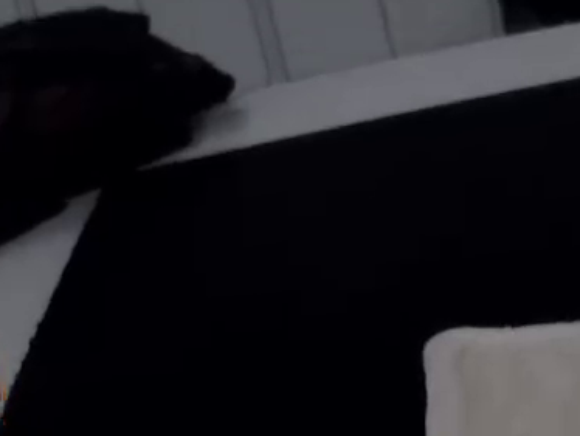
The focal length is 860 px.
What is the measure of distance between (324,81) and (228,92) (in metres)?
0.123

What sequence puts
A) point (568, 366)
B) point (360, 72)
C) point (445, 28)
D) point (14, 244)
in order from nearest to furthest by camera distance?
point (568, 366) → point (14, 244) → point (360, 72) → point (445, 28)

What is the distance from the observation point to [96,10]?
3.420 feet

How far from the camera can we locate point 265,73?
1.929m

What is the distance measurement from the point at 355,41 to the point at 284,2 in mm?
183

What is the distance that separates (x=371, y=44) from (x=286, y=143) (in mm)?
1058

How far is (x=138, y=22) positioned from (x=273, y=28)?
35.07 inches

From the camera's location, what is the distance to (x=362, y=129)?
88.0 centimetres

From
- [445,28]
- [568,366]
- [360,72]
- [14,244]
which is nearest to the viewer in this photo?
[568,366]

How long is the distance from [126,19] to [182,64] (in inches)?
4.52

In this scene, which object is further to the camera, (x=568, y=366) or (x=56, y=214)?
(x=56, y=214)

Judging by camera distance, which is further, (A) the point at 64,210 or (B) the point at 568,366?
(A) the point at 64,210

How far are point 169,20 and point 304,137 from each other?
1.098 meters

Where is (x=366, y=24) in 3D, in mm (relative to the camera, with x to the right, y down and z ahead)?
(170, -431, 1865)

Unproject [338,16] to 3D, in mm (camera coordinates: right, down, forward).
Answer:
(107, -445, 1852)

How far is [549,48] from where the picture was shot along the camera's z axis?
3.268 ft

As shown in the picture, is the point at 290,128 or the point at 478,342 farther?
the point at 290,128

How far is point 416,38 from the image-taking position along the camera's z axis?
6.168 ft

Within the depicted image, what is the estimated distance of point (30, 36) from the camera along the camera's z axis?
3.155 feet

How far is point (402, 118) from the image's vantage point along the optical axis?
880 millimetres

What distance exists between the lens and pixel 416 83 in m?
0.981

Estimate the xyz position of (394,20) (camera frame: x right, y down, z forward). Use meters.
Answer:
(0.232, -0.439, 1.863)

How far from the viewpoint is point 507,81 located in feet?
3.011
